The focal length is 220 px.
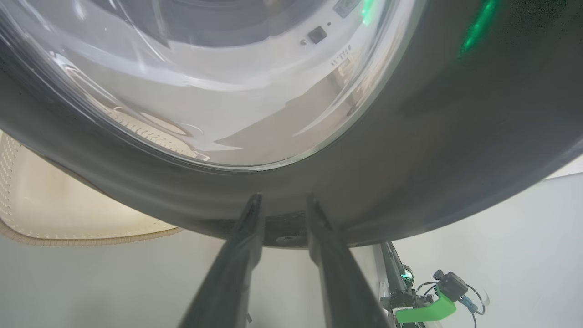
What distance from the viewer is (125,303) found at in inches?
15.33

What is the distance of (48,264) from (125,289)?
12.7 cm

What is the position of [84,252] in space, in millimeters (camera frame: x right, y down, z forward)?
(-363, 164, 375)

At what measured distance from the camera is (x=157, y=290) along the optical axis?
43.6 centimetres

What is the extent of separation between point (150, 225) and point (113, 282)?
0.384 ft

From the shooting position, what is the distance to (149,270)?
439 mm

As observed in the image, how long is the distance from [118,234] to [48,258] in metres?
0.107

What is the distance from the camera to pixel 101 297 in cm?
36.9

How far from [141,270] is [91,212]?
0.148 m

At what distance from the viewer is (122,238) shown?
42.2 cm

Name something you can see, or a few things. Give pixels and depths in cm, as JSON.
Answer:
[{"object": "basket", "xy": [68, 214], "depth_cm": 38.2}]

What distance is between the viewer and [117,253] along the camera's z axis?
1.344ft

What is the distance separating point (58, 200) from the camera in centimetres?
37.8

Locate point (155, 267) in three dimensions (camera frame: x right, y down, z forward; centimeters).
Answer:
(-27.7, 22.2, 44.9)

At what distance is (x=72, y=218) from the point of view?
1.262ft
